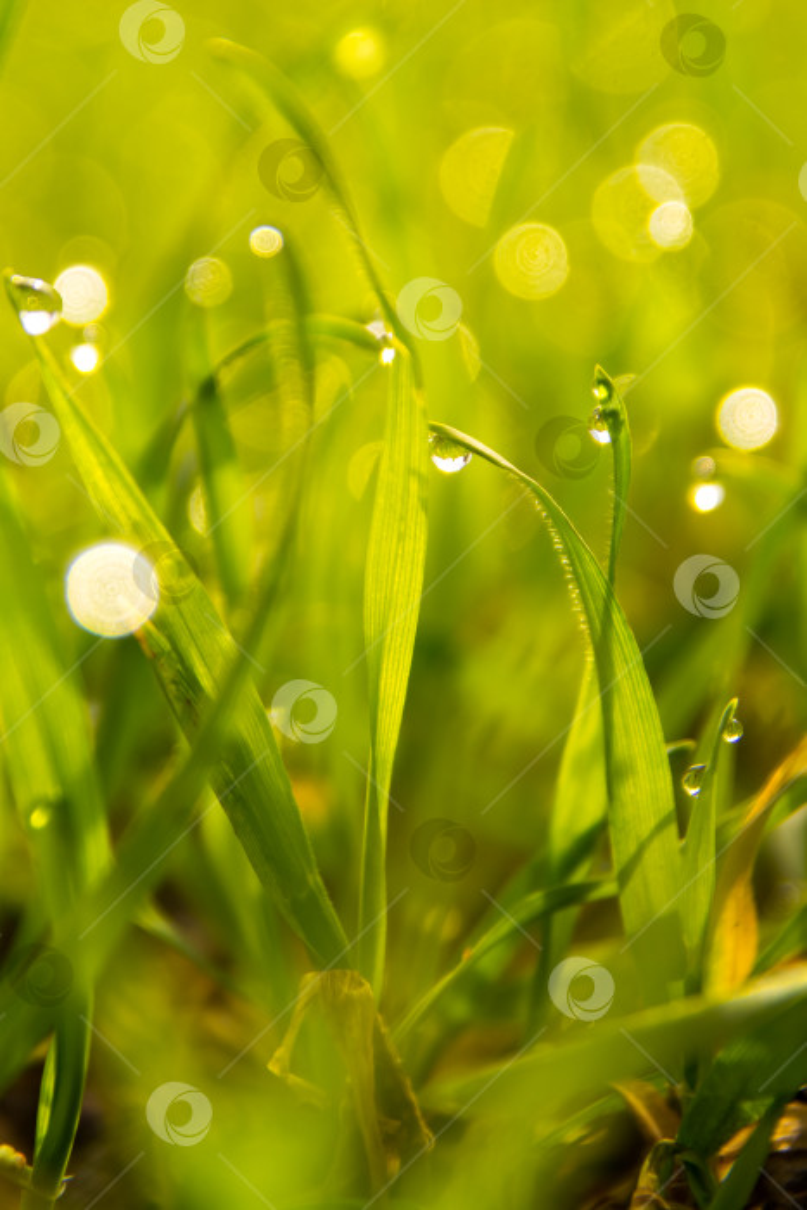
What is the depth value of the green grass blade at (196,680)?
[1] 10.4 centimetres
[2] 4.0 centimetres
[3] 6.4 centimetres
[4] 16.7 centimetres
4
